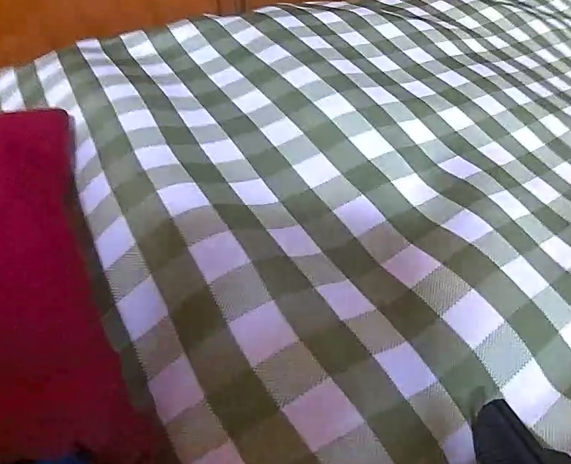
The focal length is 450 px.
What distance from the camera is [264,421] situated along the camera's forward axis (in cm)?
10.1

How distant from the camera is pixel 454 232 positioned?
0.15 m

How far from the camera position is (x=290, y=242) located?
0.491 ft

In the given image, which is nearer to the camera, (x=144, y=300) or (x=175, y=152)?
(x=144, y=300)

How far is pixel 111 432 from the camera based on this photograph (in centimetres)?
9.7

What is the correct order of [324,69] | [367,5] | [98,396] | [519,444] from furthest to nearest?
[367,5] > [324,69] > [98,396] > [519,444]

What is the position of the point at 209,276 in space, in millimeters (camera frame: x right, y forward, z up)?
(-22, 129, -13)

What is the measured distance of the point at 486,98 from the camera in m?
0.23

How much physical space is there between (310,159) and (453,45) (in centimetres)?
15.5

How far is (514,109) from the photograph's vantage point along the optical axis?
21.9 cm

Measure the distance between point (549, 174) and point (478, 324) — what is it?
104mm

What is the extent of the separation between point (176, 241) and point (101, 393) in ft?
0.17

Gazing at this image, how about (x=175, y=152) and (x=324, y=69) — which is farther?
(x=324, y=69)

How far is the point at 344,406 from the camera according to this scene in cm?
10.4

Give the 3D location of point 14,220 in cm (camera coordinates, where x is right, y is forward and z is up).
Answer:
(-9.5, 13.8, 0.6)

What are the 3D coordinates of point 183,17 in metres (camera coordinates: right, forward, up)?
(-0.080, 0.327, 0.173)

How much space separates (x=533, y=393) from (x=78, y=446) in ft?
0.40

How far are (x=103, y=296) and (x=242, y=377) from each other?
0.06 metres

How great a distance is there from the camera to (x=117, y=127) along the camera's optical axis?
0.18m

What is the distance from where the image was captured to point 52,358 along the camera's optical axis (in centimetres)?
10.8

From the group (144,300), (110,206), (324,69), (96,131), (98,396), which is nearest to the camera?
(98,396)

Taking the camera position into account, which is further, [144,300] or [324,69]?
[324,69]

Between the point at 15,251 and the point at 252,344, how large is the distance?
0.280 feet
